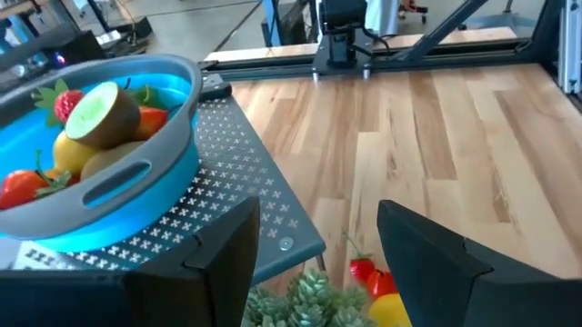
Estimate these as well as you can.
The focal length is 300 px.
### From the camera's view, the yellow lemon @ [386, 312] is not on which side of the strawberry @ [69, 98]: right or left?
left

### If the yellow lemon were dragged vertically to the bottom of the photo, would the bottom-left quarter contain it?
no

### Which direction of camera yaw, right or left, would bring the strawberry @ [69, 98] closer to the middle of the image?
left

